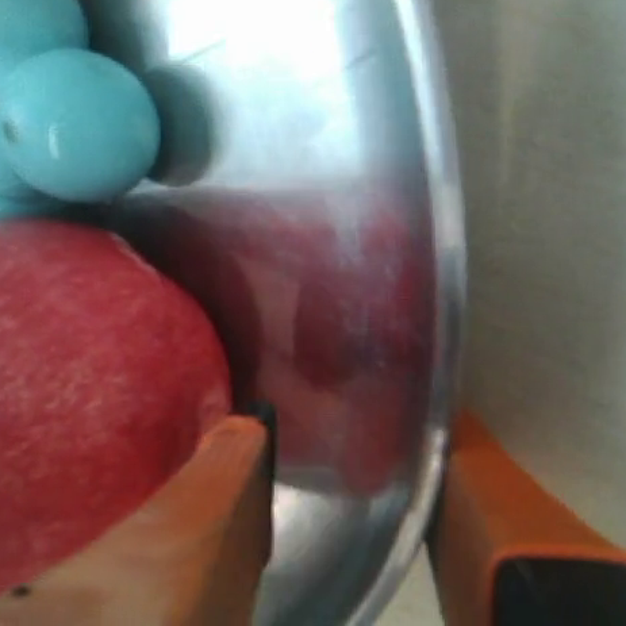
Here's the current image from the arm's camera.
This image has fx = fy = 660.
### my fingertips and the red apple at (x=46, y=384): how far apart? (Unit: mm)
Around 52 mm to the red apple at (x=46, y=384).

